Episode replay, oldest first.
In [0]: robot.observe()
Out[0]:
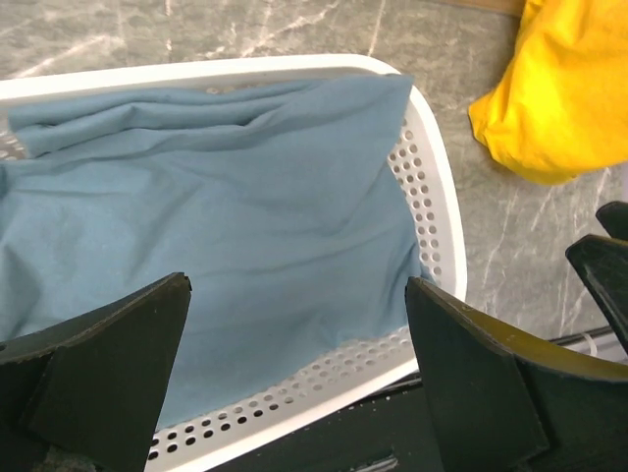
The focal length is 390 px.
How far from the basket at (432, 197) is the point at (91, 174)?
about 25.4 cm
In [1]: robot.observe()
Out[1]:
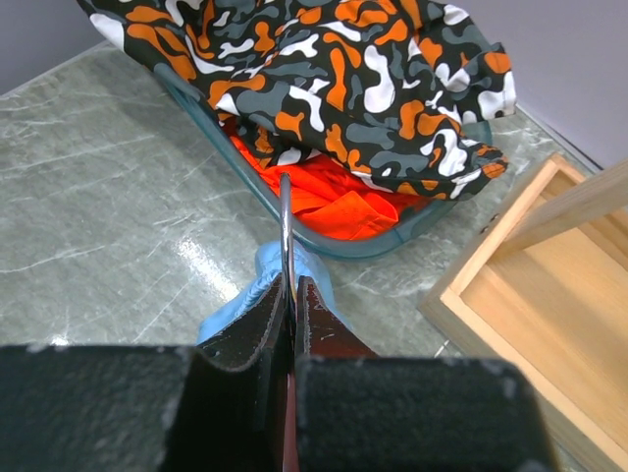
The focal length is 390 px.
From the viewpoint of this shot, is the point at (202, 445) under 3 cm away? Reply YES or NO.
NO
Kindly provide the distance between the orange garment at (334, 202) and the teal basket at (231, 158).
about 9.8 cm
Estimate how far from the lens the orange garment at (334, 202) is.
about 34.2 cm
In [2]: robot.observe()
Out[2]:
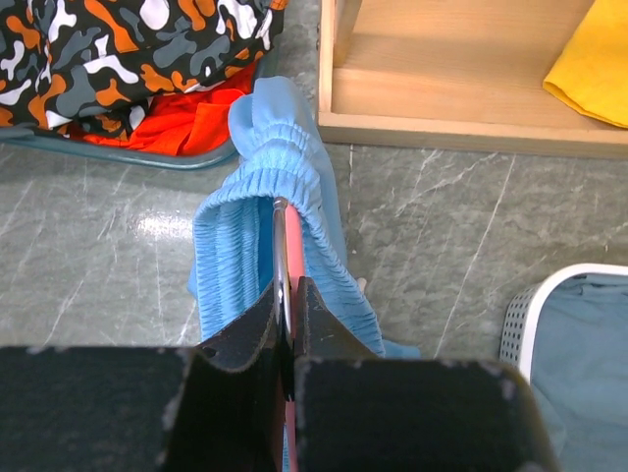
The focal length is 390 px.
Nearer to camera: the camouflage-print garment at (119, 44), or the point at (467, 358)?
the camouflage-print garment at (119, 44)
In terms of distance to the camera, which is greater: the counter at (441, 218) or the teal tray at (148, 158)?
the counter
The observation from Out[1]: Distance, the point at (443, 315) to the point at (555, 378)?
about 14.7 cm
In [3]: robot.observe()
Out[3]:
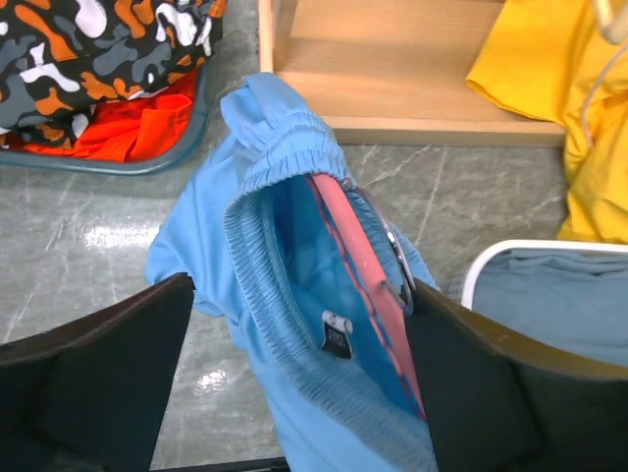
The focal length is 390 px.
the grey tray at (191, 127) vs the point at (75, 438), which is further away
the grey tray at (191, 127)
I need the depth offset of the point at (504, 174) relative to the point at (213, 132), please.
about 7.3 cm
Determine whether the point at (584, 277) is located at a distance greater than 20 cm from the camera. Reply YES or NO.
YES
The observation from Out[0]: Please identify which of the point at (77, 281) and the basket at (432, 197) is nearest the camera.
the point at (77, 281)
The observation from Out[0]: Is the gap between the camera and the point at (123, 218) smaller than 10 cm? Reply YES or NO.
NO
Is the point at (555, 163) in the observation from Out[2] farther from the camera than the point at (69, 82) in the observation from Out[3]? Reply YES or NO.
YES
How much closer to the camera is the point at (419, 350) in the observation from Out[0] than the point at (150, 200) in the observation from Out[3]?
32.8 cm
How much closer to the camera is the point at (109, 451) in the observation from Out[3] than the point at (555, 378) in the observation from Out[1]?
30.3 cm
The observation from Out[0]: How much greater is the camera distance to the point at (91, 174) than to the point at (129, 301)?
about 14.1 cm
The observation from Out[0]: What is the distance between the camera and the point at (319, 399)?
about 26.9 cm
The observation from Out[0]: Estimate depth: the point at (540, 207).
about 47.3 cm
